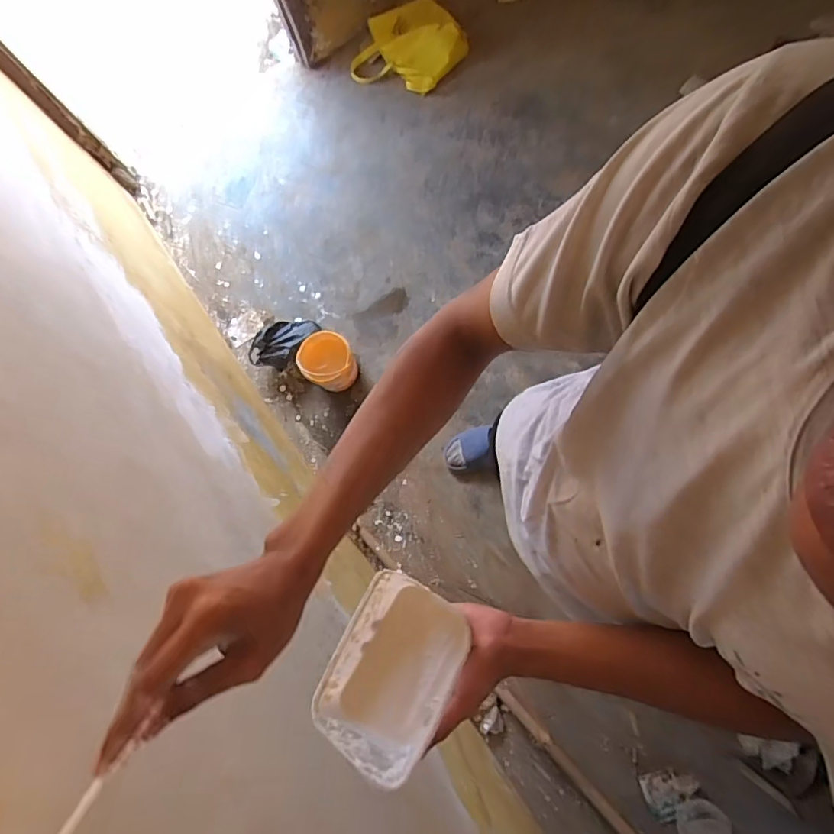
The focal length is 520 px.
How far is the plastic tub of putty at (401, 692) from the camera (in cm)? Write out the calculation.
Edge pixels: (437, 593), (352, 765)
Physical span ≈ 18.9 cm
Span in the image = √((437 - 352)² + (765 - 593)²) = 192 px
Depth = focal length · physical span / span in the image = 520 · 18.9 / 192 = 51.2 cm
